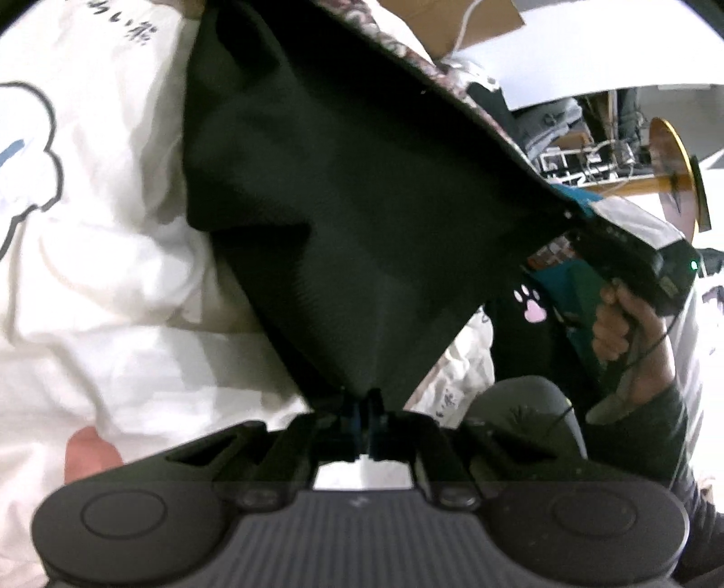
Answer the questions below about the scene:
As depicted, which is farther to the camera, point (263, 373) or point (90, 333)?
point (263, 373)

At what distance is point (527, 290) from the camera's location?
53.6cm

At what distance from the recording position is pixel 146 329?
0.147 metres

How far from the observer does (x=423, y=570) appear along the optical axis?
1.56 inches

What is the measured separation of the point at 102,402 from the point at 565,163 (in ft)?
8.205

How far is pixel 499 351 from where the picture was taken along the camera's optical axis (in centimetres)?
50.7

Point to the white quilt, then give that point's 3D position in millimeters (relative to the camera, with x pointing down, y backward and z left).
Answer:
(113, 281), at (-19, -135, 124)

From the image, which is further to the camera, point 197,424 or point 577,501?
point 197,424

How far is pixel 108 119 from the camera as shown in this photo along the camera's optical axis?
0.415 feet

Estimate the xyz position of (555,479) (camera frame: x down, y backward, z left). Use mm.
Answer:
(35, -58, -43)

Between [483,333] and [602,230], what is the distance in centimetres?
25.4

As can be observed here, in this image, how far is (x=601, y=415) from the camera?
28.0 cm

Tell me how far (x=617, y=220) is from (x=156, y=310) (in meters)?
0.707

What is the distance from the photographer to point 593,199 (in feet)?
1.737

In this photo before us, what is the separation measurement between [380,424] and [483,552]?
69 millimetres

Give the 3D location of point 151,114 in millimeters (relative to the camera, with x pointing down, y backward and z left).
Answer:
(-125, -147, 127)

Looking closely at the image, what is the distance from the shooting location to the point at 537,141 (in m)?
0.636

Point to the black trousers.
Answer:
(353, 204)

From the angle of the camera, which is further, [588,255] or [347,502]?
[588,255]
